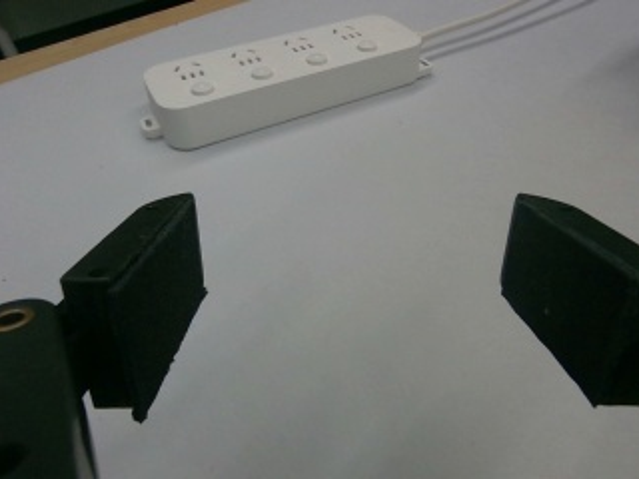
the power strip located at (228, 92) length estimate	8 inches
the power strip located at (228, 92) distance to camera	11 inches
